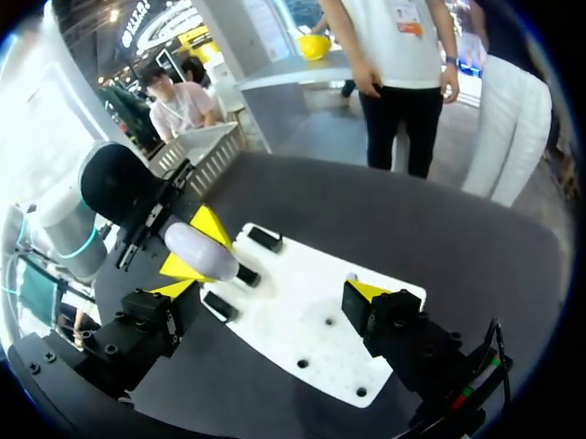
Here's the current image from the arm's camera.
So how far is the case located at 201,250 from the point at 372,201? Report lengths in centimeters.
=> Approximately 25.8 cm.
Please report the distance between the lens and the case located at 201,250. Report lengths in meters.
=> Approximately 0.112 m.
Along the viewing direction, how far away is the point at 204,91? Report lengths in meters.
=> Approximately 1.039 m.
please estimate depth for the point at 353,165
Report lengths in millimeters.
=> Approximately 344 mm.
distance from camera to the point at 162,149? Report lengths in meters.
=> Approximately 0.552 m.
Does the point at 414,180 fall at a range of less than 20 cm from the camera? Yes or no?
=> No.
